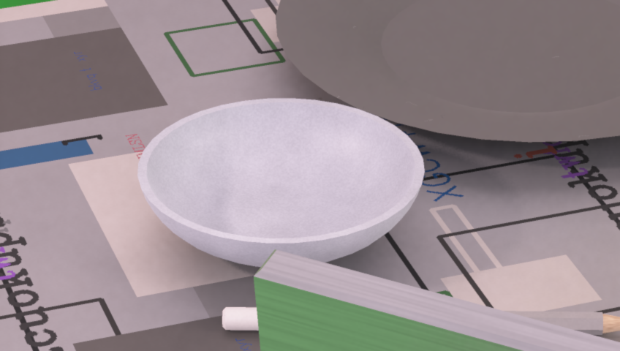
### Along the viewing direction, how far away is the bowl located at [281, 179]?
Approximately 0.917 m.

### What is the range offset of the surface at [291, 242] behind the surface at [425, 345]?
Approximately 0.399 m.

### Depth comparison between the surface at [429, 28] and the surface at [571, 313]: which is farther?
The surface at [429, 28].

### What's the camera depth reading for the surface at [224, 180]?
Approximately 0.914 m.

